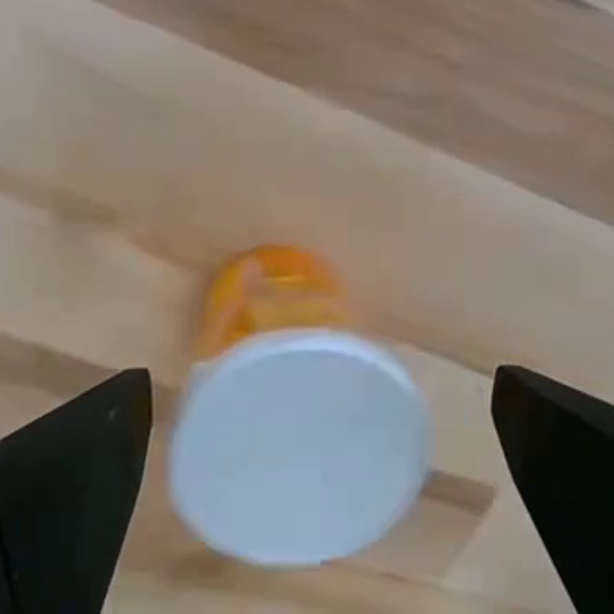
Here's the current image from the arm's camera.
How far does the white cap at (301, 443) lie from the point of view of this shot, in inches? Number only.
4.0
